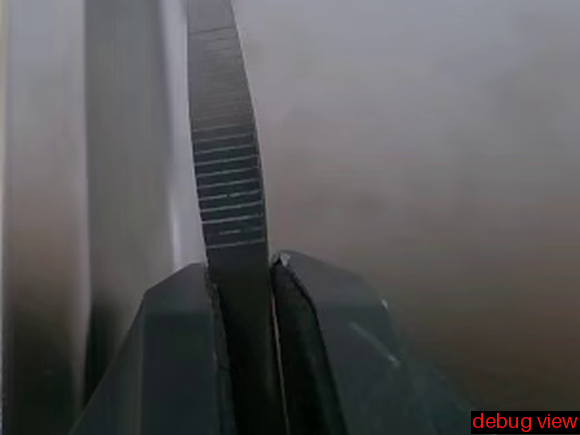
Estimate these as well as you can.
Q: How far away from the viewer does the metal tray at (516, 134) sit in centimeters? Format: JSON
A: {"value_cm": 15.0}
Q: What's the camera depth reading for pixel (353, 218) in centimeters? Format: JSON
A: {"value_cm": 13.4}
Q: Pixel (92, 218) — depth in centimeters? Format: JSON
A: {"value_cm": 10.2}
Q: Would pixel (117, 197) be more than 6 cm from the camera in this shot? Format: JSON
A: {"value": true}
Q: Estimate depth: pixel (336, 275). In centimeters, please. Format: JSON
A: {"value_cm": 8.5}
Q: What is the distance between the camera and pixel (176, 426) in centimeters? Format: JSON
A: {"value_cm": 6.3}
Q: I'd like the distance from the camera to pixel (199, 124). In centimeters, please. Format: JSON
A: {"value_cm": 9.7}
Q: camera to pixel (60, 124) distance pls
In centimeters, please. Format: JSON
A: {"value_cm": 10.4}
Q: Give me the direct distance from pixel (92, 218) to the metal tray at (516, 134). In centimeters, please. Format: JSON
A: {"value_cm": 8.6}
